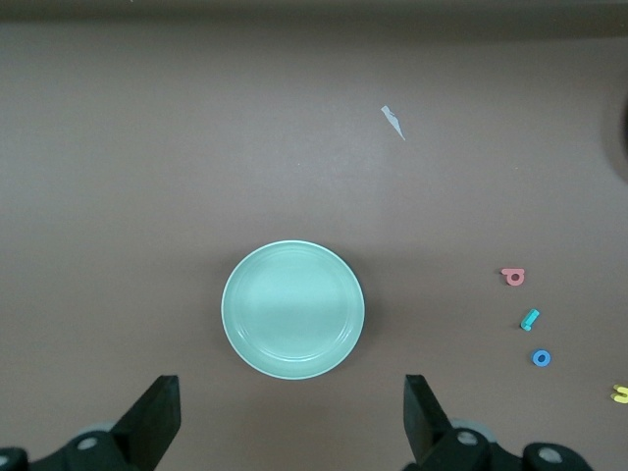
How far off is point 267,93 from whoever took this picture? Report lengths in cm.
52.1
What's the camera's distance to the green plate located at 291,308? Report lengths in cm.
54.9
Nearer to camera: point 108,444, or point 323,241?
point 108,444
Point 367,454 to the green plate located at 291,308, how far? Report lengths in cm.
25.5
